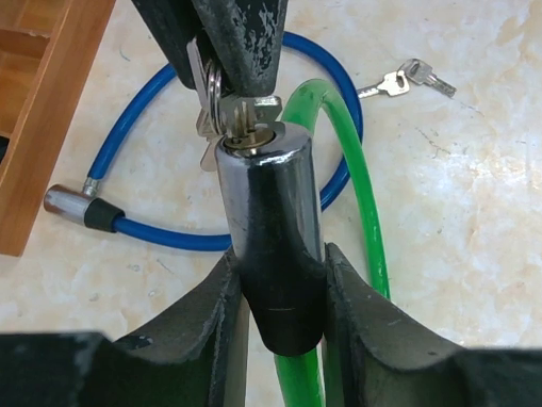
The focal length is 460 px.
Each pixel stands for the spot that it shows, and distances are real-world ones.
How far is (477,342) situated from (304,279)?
0.250m

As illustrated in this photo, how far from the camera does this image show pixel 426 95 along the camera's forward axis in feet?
1.149

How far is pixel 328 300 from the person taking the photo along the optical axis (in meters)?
0.112

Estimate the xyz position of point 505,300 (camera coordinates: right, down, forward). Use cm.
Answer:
(16.0, 6.6, 30.8)

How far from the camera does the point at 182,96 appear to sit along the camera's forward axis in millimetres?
386

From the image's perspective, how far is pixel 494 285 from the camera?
31.1 cm

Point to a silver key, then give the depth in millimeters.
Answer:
[237,116], 94 millimeters

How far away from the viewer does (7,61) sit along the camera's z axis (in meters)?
0.421

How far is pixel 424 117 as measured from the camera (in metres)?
0.347

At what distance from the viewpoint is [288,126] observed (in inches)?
3.91

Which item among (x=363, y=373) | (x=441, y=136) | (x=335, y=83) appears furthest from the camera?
(x=335, y=83)

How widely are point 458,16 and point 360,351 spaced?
0.362 metres

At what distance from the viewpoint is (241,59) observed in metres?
0.086

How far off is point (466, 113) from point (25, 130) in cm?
33.4

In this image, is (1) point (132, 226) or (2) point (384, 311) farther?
(1) point (132, 226)

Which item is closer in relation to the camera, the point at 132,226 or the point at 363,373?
the point at 363,373

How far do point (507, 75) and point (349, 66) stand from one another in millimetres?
120

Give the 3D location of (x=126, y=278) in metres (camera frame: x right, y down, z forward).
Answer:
(-0.111, 0.058, 0.358)
